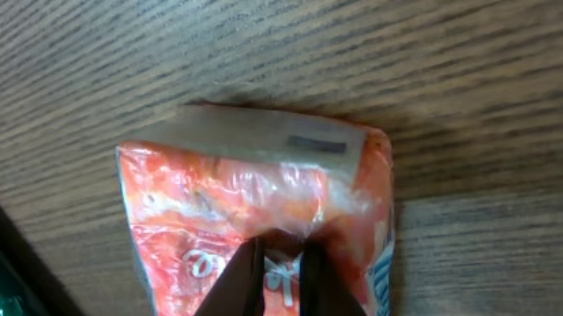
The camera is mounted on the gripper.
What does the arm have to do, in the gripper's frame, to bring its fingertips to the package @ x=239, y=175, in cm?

left 0.8 cm, up 2.4 cm and back 0.3 cm

